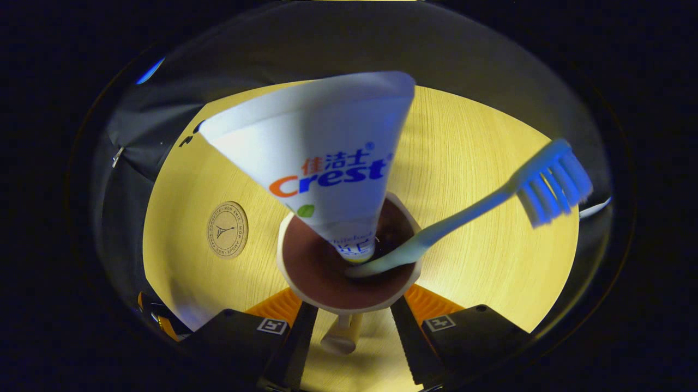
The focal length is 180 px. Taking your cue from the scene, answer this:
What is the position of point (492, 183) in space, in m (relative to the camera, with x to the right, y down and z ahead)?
(0.189, -0.026, 0.176)

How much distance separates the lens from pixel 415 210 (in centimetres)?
18.3

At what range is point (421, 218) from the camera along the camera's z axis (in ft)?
0.588

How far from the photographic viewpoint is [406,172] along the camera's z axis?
0.198 metres

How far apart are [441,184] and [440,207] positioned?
33mm

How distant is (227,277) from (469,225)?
1.078ft

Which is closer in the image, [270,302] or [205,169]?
[270,302]

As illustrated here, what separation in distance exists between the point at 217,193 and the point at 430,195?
12.21 inches

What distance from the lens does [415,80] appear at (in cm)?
23.1

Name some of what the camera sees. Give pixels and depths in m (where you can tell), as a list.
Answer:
- coaster [227, 228]: 0.207 m
- desktop [480, 261]: 0.152 m
- toothpaste [322, 158]

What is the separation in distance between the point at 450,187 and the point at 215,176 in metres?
0.364

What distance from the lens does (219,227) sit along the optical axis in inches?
8.27

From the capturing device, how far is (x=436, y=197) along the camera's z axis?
7.23 inches

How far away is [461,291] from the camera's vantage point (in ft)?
0.476

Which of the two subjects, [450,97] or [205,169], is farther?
[205,169]

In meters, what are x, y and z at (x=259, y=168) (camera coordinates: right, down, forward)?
(-0.022, -0.009, 0.038)

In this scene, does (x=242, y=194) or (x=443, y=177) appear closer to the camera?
(x=443, y=177)

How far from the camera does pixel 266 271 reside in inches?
7.18
